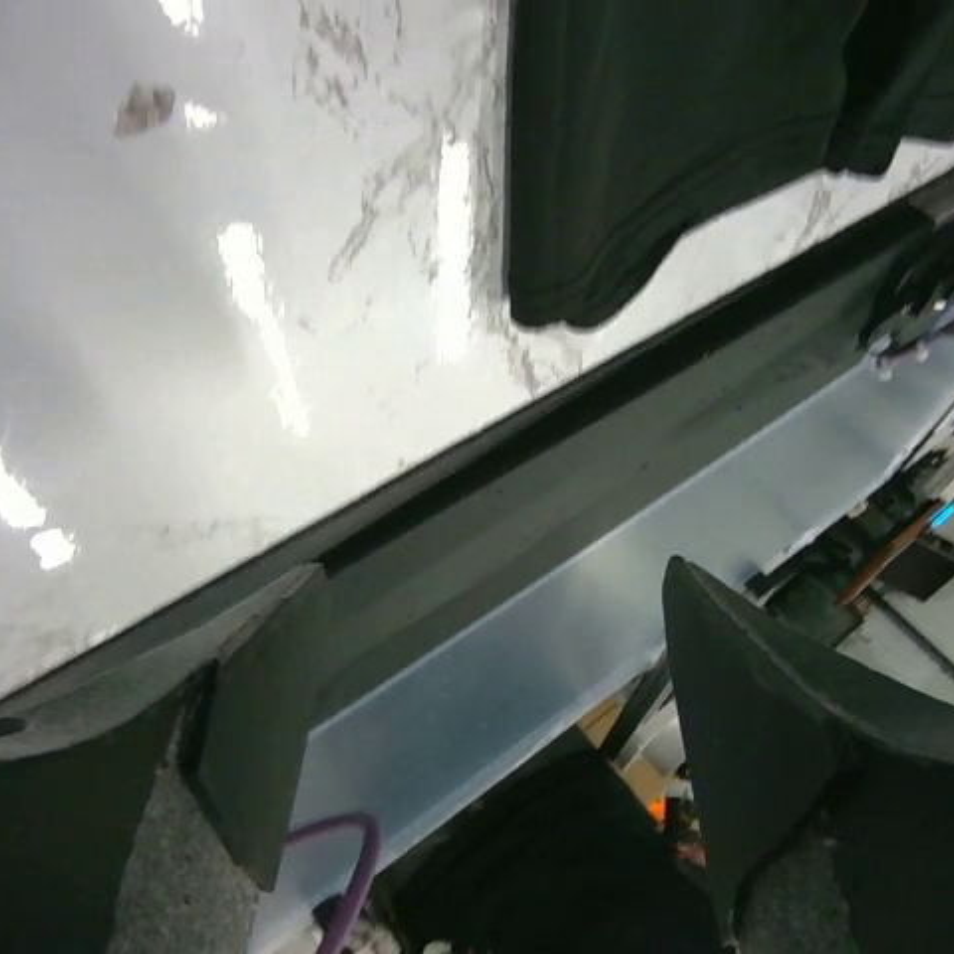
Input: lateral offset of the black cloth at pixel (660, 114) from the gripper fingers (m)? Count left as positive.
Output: -0.04
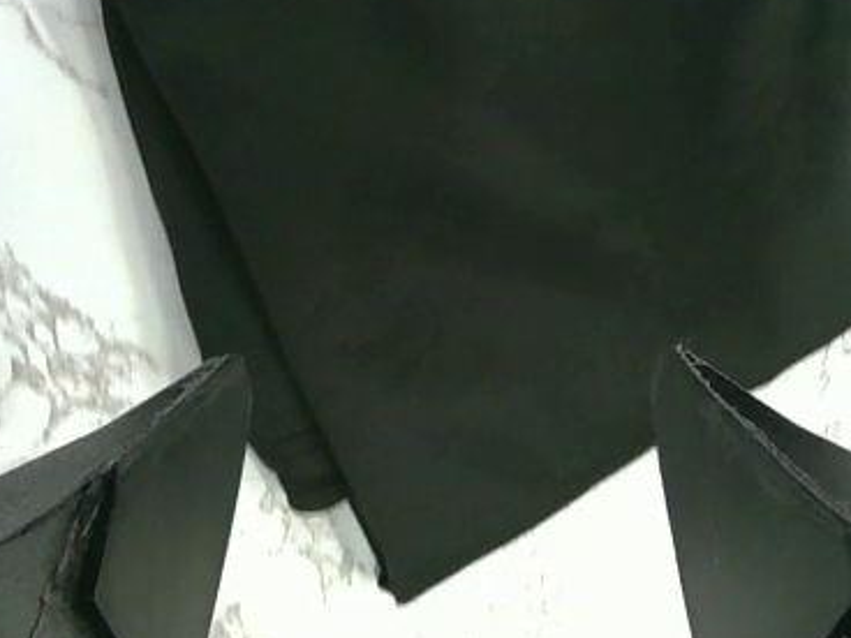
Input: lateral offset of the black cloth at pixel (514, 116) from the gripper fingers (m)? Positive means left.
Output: -0.02
